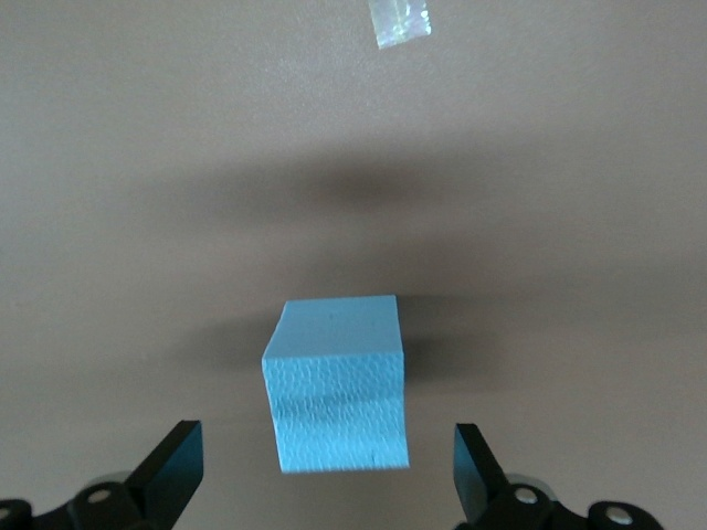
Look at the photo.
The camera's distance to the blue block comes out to 171 mm.
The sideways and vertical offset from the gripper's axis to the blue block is 1 mm to the right and 26 mm up.
